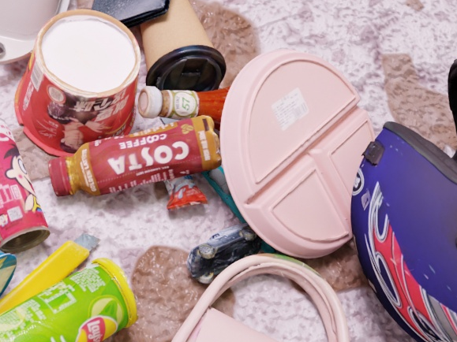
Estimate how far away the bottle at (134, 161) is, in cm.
75.0
